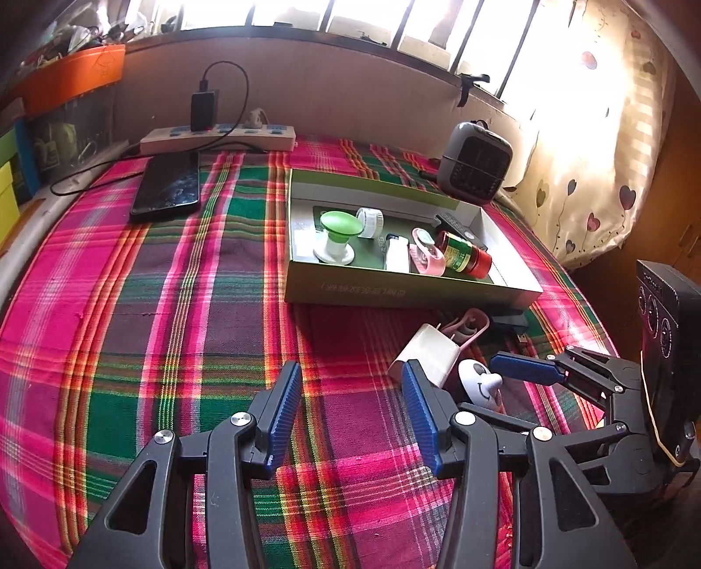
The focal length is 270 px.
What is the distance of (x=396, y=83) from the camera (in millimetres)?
400

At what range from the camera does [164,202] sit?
20.2cm

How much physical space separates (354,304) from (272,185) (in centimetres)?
18.4

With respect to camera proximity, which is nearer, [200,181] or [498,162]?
[200,181]

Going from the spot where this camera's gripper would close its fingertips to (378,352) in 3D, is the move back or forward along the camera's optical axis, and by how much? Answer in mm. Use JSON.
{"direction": "forward", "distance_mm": 41}

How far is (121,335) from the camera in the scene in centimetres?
12.5

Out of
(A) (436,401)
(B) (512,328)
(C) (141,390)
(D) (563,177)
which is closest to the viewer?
(A) (436,401)

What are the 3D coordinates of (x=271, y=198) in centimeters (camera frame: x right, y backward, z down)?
(-8.2, -26.0, -10.3)

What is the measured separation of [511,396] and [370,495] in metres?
0.132

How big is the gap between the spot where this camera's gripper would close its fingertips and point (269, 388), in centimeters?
4.6

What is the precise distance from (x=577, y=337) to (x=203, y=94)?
2.023 feet

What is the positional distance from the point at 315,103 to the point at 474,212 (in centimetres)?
35.3

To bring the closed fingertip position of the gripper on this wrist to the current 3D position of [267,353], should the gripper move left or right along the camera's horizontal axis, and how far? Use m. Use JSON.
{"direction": "left", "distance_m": 0.048}

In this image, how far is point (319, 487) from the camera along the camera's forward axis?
0.354ft

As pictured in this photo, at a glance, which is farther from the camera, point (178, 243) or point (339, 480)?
point (178, 243)

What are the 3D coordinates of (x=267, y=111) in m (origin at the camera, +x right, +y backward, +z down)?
(-0.152, -0.398, -0.346)

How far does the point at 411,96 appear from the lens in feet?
1.389

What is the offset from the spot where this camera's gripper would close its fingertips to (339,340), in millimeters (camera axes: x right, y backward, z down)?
(-6, -39, -8)

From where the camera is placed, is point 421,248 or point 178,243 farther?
point 421,248

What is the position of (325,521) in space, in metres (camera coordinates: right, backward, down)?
(-0.012, -0.096, 0.107)

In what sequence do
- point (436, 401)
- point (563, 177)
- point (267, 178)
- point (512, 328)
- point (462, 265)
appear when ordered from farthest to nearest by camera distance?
point (563, 177) → point (267, 178) → point (462, 265) → point (512, 328) → point (436, 401)

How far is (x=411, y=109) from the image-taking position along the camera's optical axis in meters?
0.447

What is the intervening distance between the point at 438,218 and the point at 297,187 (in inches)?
6.09

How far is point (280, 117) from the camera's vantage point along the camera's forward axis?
414mm

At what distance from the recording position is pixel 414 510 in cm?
10.7

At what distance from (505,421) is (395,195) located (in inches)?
9.74

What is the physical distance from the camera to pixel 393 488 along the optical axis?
11.5 centimetres
